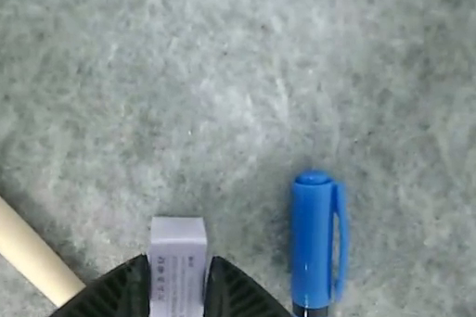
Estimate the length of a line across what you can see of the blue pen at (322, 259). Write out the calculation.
Real size ≈ 1.7 cm
Opposite edges: (290, 259), (347, 260)
Size in pixels = √((347 − 290)² + (260 − 259)²) = 57 px
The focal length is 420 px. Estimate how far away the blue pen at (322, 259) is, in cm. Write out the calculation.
Depth = focal length × real size ÷ size in pixels = 420 × 1.7 ÷ 57 = 12.5 cm
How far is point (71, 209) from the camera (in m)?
0.127
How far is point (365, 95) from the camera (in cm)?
12.1
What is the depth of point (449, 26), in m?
0.118
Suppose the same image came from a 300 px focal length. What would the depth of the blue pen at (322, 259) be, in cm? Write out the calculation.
Depth = focal length × real size ÷ size in pixels = 300 × 1.7 ÷ 57 = 8.9 cm
